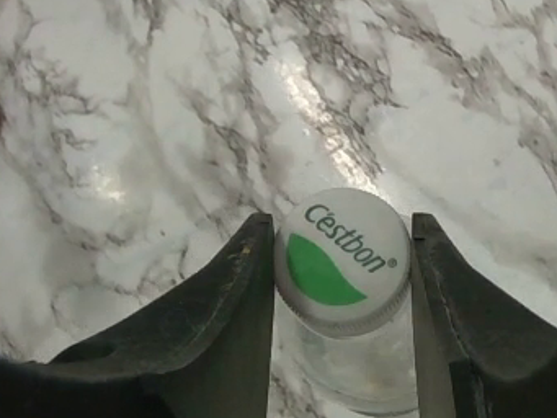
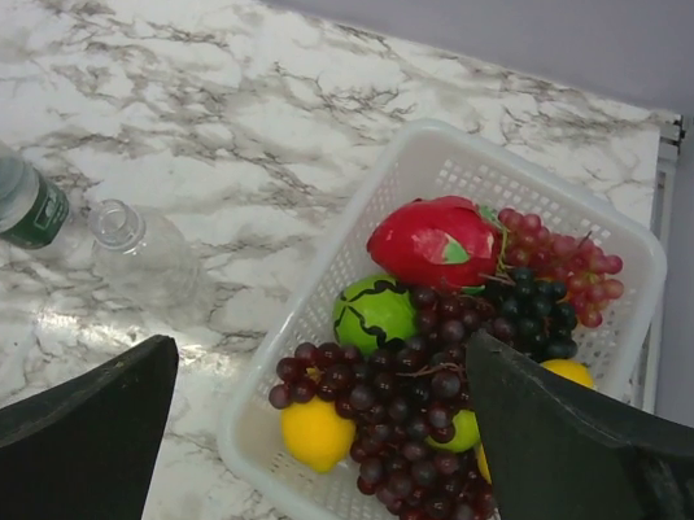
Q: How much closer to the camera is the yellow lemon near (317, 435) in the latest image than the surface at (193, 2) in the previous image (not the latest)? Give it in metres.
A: 0.083 m.
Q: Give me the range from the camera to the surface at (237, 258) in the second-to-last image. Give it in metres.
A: About 0.117 m.
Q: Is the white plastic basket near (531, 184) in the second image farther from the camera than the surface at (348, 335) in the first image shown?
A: Yep.
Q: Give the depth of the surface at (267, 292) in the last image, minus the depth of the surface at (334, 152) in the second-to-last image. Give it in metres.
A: 0.080 m.
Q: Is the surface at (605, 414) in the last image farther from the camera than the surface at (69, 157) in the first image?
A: Nope.
